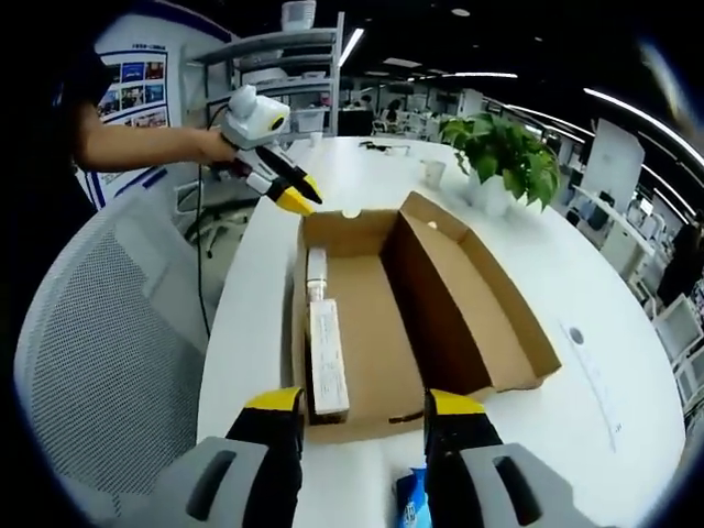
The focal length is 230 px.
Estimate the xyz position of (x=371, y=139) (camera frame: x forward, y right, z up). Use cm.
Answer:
(133.7, 5.4, 95.3)

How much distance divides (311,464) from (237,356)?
0.157 metres

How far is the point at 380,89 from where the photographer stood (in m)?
4.379

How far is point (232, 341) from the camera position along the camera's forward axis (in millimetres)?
265

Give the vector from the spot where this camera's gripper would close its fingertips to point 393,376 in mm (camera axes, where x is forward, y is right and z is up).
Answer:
(118, 23, -50)

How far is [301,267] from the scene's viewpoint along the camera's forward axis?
28.8 cm

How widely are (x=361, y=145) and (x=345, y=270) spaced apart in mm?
1065

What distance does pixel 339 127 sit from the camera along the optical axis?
7.395 feet

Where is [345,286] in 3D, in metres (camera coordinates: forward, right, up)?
(0.343, -0.025, -0.006)

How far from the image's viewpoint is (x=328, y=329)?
21.5 cm

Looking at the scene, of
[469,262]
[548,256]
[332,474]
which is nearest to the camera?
[332,474]

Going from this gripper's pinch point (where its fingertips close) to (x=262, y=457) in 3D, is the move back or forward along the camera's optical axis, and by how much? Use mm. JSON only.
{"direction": "back", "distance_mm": 76}

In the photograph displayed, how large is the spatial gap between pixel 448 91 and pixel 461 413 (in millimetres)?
6979

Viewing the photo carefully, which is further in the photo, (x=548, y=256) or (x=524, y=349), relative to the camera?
(x=548, y=256)

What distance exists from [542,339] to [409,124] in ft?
20.188

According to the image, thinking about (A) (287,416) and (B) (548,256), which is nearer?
(A) (287,416)

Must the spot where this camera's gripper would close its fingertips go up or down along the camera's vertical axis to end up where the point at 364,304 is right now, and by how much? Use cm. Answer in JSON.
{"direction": "up", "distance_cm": 2.5}

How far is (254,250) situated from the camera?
40.5 centimetres

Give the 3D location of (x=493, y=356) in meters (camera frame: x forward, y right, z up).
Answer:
(0.185, 0.121, -0.069)

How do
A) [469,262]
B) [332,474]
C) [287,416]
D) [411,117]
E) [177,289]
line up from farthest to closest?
[411,117] > [469,262] > [177,289] > [332,474] > [287,416]

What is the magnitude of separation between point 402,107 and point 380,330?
255.08 inches

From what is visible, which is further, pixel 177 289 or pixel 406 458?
pixel 177 289

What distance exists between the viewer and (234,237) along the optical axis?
1.794 meters

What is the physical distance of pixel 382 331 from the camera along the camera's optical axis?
0.290 m

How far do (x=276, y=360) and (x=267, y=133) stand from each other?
285 millimetres

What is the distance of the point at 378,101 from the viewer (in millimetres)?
4630

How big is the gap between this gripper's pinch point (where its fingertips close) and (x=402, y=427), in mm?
80
